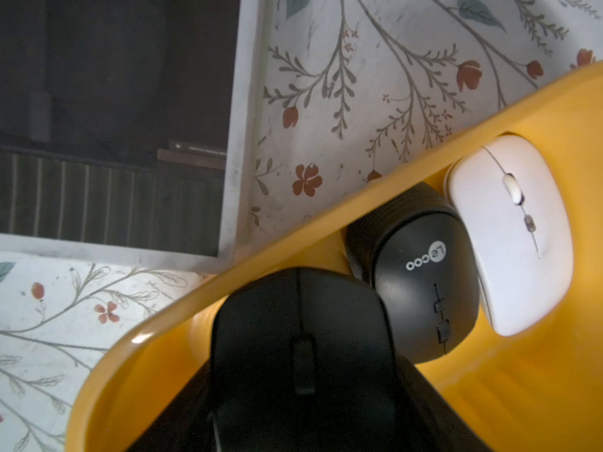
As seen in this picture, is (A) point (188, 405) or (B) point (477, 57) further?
(B) point (477, 57)

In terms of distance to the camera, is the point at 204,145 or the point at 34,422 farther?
the point at 34,422

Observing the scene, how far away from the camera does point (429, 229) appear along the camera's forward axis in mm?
111

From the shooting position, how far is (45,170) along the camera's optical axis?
0.086m

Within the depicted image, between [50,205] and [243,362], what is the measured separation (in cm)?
8.4

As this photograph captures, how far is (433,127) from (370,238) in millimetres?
76

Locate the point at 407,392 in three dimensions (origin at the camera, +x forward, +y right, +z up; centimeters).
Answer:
(7.4, 3.1, -4.6)

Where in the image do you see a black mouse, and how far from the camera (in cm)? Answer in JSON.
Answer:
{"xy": [303, 320], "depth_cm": 7.4}

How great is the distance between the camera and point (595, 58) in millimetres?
148

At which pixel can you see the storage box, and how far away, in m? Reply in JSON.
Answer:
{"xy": [588, 117], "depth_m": 0.103}

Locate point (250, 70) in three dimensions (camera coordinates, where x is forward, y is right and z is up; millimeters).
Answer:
(87, -17, 50)

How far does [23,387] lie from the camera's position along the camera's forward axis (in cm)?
13.7

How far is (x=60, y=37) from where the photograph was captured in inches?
3.18

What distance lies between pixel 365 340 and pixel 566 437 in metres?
0.145

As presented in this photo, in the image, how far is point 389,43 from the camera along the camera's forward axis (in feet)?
0.432

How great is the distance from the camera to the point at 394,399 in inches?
2.80

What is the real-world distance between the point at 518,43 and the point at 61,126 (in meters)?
0.219

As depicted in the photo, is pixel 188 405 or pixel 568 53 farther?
pixel 568 53

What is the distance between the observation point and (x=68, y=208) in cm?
8.9
